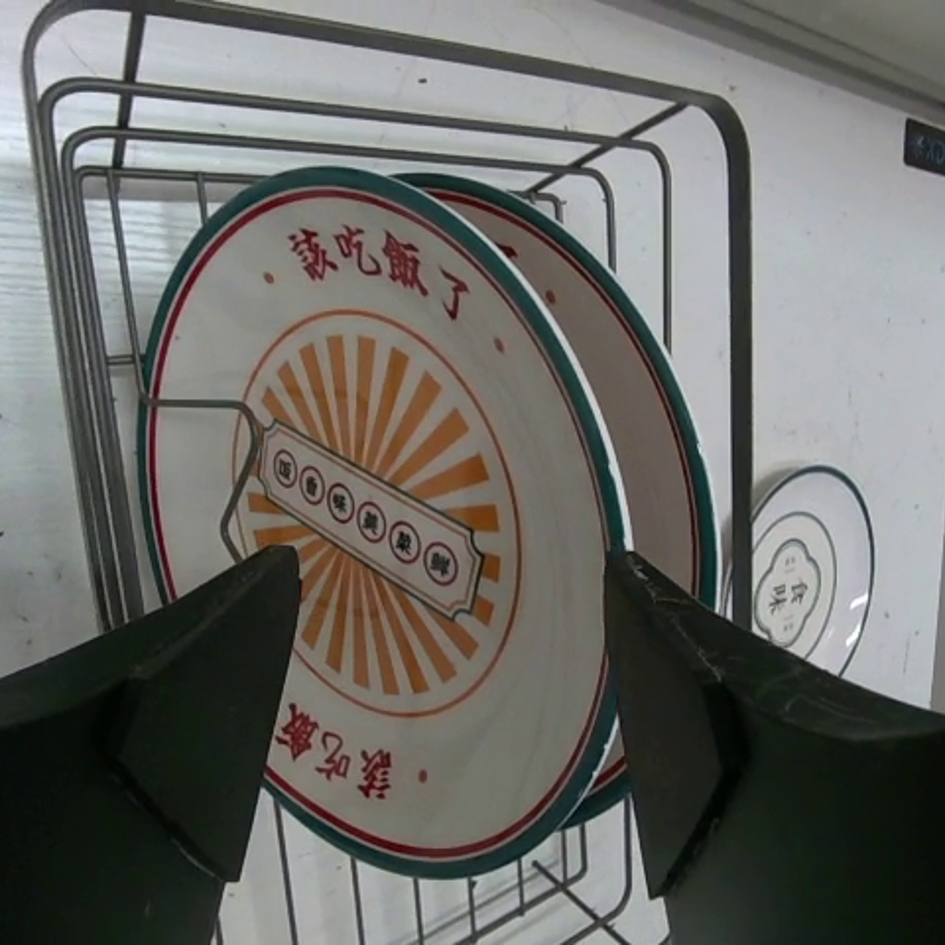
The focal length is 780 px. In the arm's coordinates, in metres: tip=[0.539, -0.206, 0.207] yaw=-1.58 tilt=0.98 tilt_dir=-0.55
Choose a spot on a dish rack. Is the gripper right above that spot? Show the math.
Dish rack: pixel (138, 156)
Spot straight below the gripper: (197, 495)
Error right in the image ≈ -0.008 m
Error up in the image ≈ 0.122 m
Image right, in the arm's axes = (cos(yaw), sin(yaw)) = (cos(-1.58), sin(-1.58)) = (-0.009, -1.000)
Image up, in the arm's axes = (-sin(yaw), cos(yaw)) = (1.000, -0.009)
Move = error right × image right + error up × image up = -0.008 × (-0.009, -1.000) + 0.122 × (1.000, -0.009) = (0.122, 0.007) m
Target = tip + move = (0.539, -0.206) + (0.122, 0.007) = (0.661, -0.199) m
Distance to move = √(0.122² + 0.007²) = 0.122 m
Lined up (within 0.02 m)? 0.122 ≥ 0.02, so no
